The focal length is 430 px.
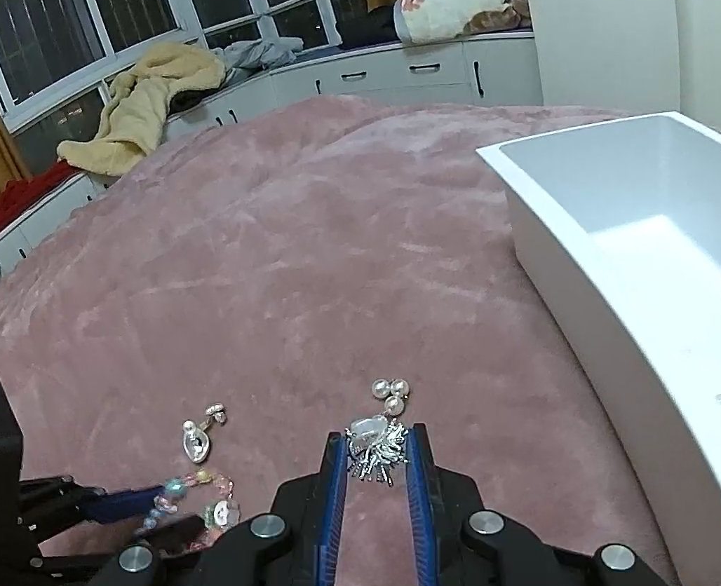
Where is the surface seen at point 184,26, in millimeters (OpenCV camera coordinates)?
(-1074, -1641, 2095)

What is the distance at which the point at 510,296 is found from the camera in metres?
0.296

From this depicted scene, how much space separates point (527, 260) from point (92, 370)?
38.9 cm

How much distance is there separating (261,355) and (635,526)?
26.7 cm

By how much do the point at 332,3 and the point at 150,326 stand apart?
2.494m

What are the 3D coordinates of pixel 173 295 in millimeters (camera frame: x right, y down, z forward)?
(-187, 0, 403)

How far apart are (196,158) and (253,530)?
2.192 ft

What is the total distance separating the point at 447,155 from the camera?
1.641 feet

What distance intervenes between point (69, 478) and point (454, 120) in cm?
65.0

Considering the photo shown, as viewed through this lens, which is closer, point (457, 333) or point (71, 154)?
point (457, 333)

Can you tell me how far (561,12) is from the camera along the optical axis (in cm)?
81.4

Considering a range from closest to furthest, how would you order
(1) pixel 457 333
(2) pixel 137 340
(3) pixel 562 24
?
1. (1) pixel 457 333
2. (2) pixel 137 340
3. (3) pixel 562 24

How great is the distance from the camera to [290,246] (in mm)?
425

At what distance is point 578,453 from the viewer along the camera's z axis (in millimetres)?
185

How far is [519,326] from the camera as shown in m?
0.270

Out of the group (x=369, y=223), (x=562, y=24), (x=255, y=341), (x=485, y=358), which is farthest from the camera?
(x=562, y=24)

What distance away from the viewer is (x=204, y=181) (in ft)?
1.907

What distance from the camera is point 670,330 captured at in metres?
0.225

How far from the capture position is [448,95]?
150.9cm

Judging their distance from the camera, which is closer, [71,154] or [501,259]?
[501,259]

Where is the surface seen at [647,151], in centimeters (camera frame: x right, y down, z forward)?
(22.8, -12.0, 27.8)

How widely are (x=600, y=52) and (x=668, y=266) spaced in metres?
0.875

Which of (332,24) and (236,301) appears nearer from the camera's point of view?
(236,301)
